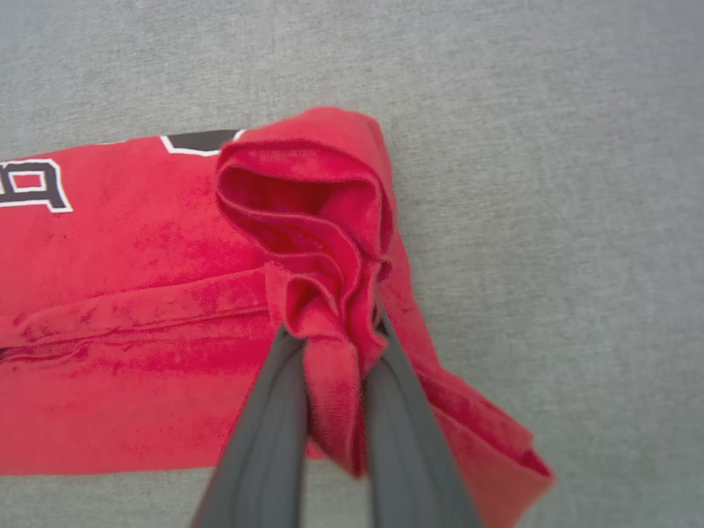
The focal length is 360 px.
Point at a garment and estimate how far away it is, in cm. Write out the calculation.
Location: (89, 273)
Edges: (200, 466), (218, 130)
Size in pixels = √((218 - 200)² + (466 - 130)²) = 336 px
True size ≈ 14.6 cm
Depth = focal length × true size / size in pixels = 360 × 14.6 / 336 = 15.6 cm
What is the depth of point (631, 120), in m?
0.150
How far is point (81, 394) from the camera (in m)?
0.153
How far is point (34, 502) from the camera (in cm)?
15.7
